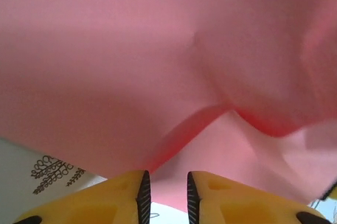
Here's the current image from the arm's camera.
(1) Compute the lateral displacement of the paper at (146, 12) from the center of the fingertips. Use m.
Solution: 0.008 to the left
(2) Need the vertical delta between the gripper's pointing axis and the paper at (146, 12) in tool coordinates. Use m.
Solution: 0.047 up
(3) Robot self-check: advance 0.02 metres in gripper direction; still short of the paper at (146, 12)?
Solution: yes
